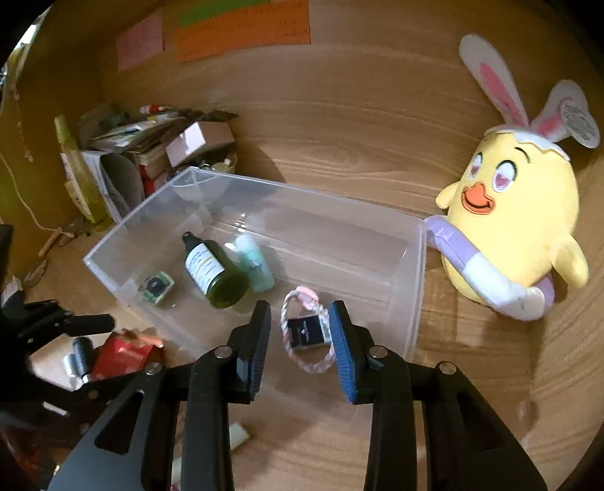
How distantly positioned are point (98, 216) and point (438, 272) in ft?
1.66

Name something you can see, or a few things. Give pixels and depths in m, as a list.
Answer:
- small dark card [308,332]: 0.176 m

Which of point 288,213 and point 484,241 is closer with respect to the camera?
point 484,241

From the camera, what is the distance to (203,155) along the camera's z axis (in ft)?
0.92

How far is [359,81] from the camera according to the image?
8.12 inches

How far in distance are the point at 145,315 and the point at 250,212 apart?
0.522 feet

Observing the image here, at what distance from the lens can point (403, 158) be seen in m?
0.25

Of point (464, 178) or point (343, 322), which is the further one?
point (464, 178)

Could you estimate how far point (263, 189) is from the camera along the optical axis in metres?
0.22

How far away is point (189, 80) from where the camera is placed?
0.26m

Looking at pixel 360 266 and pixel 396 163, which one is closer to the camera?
pixel 360 266

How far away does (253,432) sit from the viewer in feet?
0.42

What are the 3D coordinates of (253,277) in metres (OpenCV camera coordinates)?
(-0.040, 0.025, 0.211)

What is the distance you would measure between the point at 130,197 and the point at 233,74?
226 millimetres

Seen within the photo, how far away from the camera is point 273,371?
16.5 centimetres

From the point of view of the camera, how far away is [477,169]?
156 millimetres

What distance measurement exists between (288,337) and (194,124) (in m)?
0.27

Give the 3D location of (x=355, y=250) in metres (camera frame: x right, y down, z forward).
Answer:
(0.057, -0.001, 0.223)
